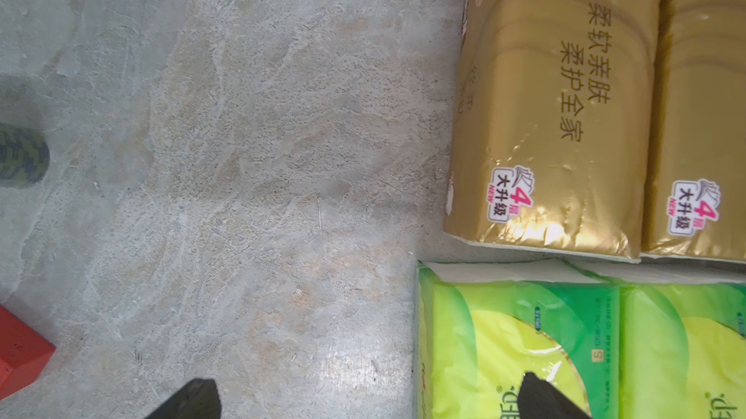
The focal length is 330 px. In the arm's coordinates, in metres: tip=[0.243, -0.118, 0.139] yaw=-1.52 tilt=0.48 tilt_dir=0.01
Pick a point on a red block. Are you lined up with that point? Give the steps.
Red block: at (2, 360)
Spot straight below the gripper: (368, 281)
Error right in the image ≈ -0.224 m
Error up in the image ≈ -0.039 m
Image right, in the arm's axes = (cos(yaw), sin(yaw)) = (cos(-1.52), sin(-1.52)) = (0.051, -0.999)
Image up, in the arm's axes = (-sin(yaw), cos(yaw)) = (0.999, 0.051)
Move = error right * image right + error up * image up = -0.224 * (0.051, -0.999) + (-0.039) * (0.999, 0.051) = (-0.050, 0.222) m
New position = tip + move = (0.243, -0.118) + (-0.050, 0.222) = (0.193, 0.104) m
Length of the move = sqrt((-0.050)^2 + 0.222^2) = 0.228 m
Lined up (within 0.02 m)? 0.228 >= 0.02, so no
